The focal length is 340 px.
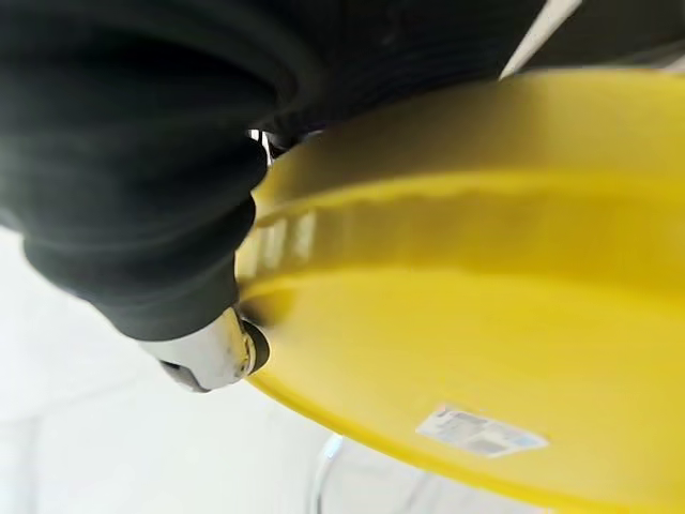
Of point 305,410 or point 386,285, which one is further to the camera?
point 305,410

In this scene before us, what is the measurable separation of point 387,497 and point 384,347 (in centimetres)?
50.5

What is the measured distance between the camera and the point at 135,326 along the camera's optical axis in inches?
2.70

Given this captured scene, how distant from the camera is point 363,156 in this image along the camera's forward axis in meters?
0.066

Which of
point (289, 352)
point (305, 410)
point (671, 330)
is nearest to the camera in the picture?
point (671, 330)

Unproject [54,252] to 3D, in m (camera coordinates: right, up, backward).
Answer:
(-0.041, 0.003, -0.051)

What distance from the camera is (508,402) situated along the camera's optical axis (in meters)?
0.116

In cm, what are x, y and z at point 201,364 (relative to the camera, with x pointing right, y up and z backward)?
(-3.2, -2.3, -8.7)

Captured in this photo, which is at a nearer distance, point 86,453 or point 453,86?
point 453,86

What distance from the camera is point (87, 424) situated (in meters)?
0.509

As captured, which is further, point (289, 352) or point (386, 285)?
point (289, 352)

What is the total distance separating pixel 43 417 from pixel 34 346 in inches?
4.36

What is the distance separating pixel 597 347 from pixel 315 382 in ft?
0.366

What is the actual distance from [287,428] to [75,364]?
32.4 cm

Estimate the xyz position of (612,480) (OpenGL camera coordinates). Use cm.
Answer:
(12.7, -9.1, -14.8)

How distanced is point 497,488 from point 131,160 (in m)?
0.240

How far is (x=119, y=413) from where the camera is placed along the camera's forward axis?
504mm

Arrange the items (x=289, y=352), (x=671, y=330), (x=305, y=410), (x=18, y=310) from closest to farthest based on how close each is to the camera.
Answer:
1. (x=671, y=330)
2. (x=289, y=352)
3. (x=305, y=410)
4. (x=18, y=310)

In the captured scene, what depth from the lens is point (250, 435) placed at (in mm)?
501

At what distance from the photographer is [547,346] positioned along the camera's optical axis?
0.084 metres

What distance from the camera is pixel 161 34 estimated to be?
0.040 metres

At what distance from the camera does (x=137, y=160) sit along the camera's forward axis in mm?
45

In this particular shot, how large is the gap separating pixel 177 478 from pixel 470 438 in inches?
20.36
